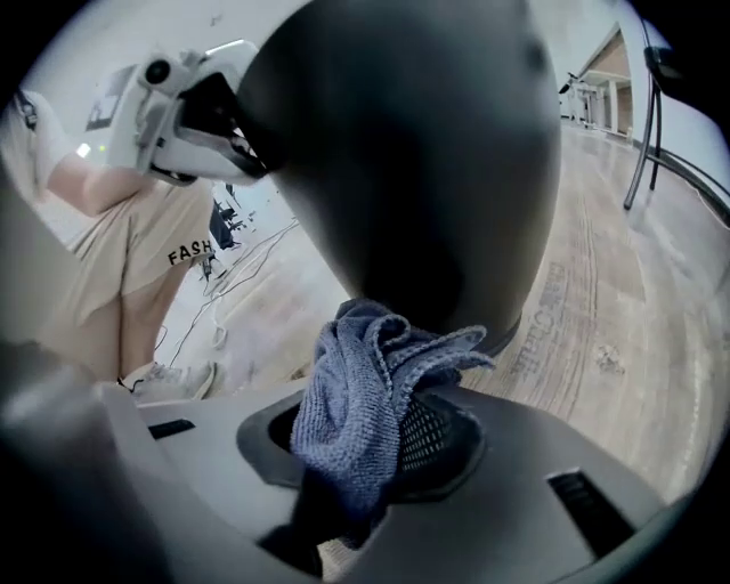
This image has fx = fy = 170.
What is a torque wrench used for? Tightening bolts to a set torque.
Range to the blue-grey cloth seen at [358, 399], in centimetres? 6.1
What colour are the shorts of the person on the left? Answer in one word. Beige
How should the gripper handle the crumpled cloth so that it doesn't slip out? Pinch a thick fold firmly.
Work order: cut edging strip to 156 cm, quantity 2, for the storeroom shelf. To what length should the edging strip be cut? The edging strip should be cut to 156 cm.
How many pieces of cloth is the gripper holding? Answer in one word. One
